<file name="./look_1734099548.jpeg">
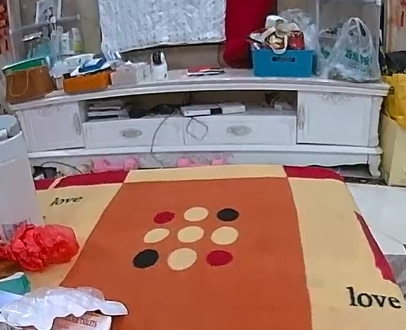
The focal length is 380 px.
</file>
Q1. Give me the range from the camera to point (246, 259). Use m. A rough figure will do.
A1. 0.4 m

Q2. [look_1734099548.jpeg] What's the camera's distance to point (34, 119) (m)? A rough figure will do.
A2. 1.9 m

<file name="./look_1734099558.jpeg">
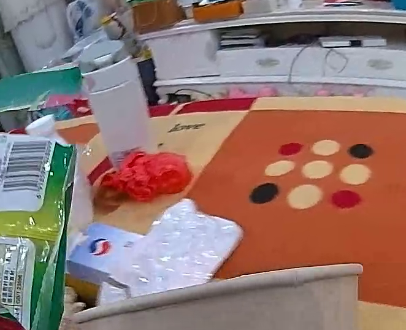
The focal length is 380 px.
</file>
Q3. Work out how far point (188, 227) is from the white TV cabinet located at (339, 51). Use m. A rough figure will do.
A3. 1.6 m

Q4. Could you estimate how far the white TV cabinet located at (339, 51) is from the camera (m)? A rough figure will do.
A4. 1.6 m

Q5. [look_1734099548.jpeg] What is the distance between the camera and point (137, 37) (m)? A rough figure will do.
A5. 2.1 m

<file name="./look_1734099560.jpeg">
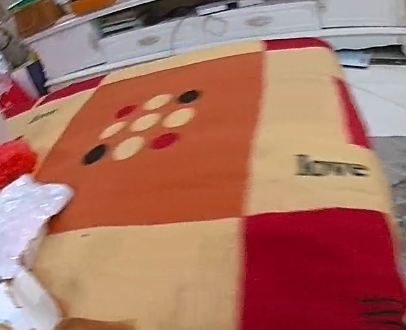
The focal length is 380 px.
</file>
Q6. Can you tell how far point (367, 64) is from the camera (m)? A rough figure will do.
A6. 1.6 m

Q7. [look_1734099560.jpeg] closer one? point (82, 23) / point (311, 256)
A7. point (311, 256)

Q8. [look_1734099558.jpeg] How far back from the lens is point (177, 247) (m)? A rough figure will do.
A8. 0.3 m

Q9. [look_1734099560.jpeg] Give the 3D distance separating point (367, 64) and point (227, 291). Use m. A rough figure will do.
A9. 1.6 m

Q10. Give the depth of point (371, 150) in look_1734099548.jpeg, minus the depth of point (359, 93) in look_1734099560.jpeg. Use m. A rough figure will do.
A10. 0.4 m

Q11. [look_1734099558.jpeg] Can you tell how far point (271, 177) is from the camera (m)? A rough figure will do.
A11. 0.4 m

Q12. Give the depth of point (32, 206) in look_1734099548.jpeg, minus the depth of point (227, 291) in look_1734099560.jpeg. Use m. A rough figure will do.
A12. 0.2 m

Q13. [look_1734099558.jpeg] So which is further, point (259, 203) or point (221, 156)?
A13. point (221, 156)

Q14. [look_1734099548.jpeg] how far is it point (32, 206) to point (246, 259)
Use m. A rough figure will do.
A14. 0.3 m

